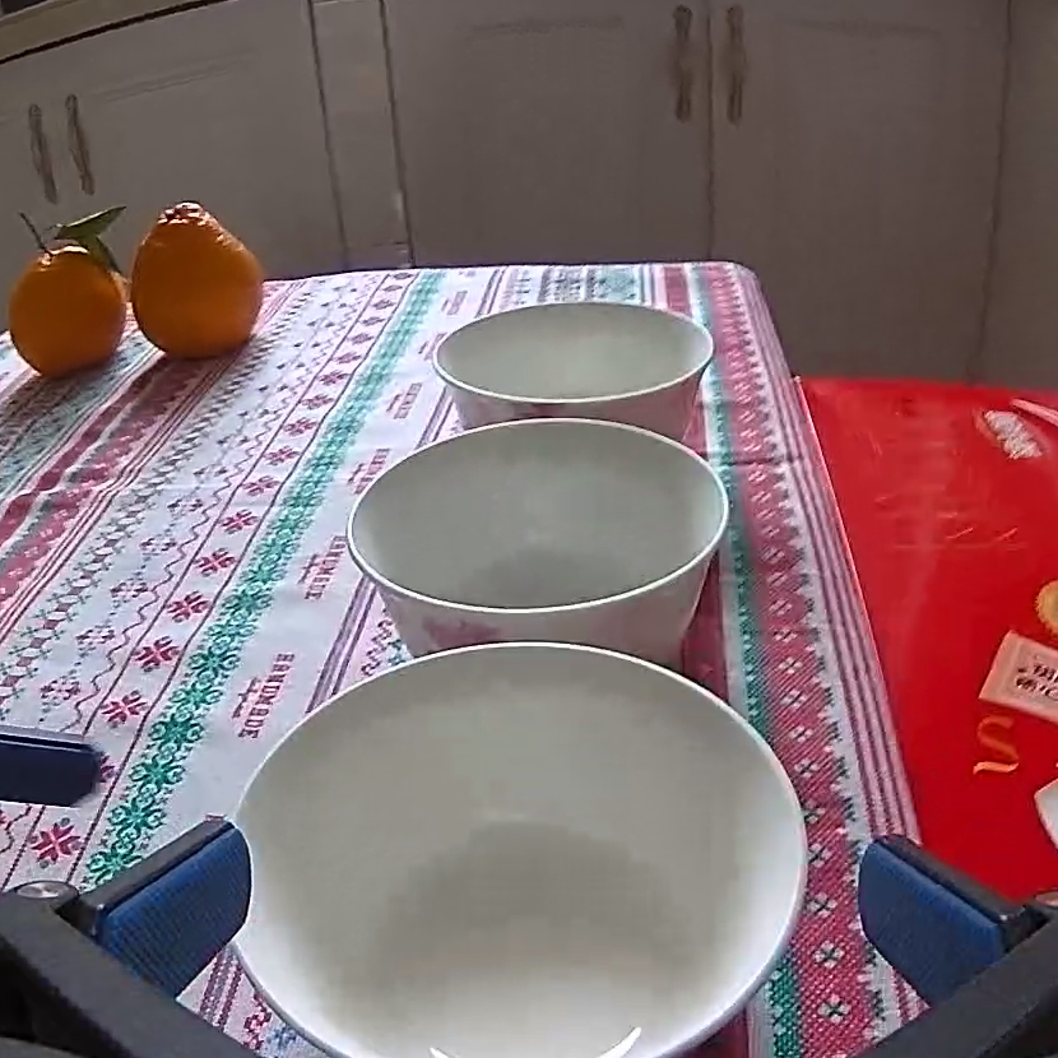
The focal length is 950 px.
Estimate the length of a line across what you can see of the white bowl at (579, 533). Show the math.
Actual size ≈ 10.7 cm
Edge pixels: (348, 534), (719, 544)
Apparent size = √((719 − 348)² + (544 − 534)²) = 371 px
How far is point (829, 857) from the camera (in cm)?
22.8
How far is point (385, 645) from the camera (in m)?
0.309
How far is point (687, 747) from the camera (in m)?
0.202
